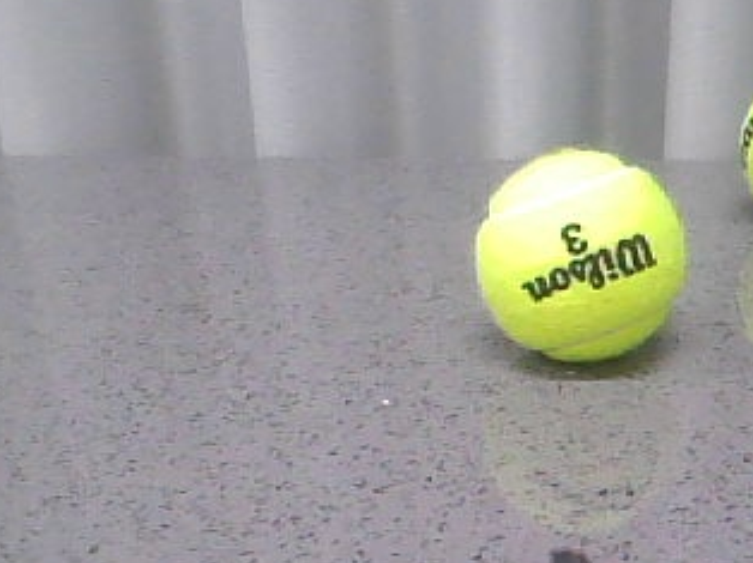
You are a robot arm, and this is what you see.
**Question:** I'm about to grab the ball at <581, 238>. How wide is it?
a) 0.254 m
b) 0.498 m
c) 0.066 m
d) 0.130 m
**Answer:** c) 0.066 m

**Question:** Work out how far the ball at <581, 238> is from the camera's viewpoint.
a) 0.356 m
b) 0.880 m
c) 1.382 m
d) 0.560 m
**Answer:** a) 0.356 m

